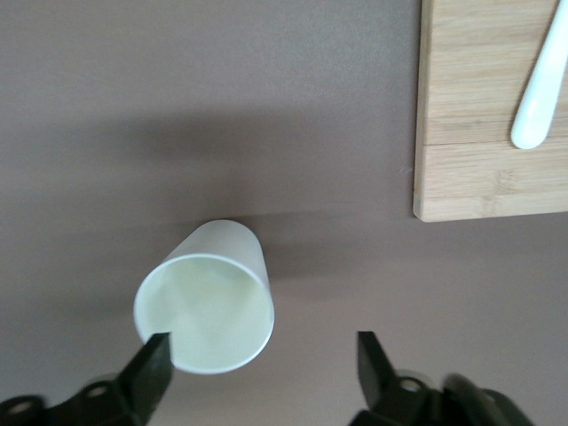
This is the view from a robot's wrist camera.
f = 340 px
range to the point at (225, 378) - 30 cm
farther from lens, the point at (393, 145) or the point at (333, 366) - The point at (333, 366)
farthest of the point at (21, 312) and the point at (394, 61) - The point at (21, 312)
